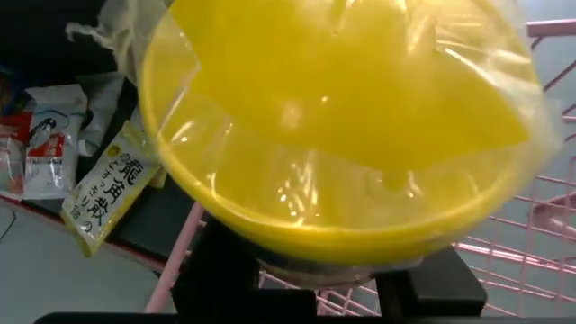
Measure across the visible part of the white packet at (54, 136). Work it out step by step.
Real size: about 20.4 cm
Endpoints: (53, 198), (56, 86)
Size in pixels = sqrt((56 - 53)^2 + (198 - 86)^2) = 112 px
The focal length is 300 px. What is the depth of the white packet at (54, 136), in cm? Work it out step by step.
Depth = focal length * real size / size in pixels = 300 * 20.4 / 112 = 54.6 cm
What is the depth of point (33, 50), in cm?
58.6
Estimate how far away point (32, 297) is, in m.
1.063
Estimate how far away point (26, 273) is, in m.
1.110
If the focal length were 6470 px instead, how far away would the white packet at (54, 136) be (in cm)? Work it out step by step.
Depth = focal length * real size / size in pixels = 6470 * 20.4 / 112 = 1178.5 cm
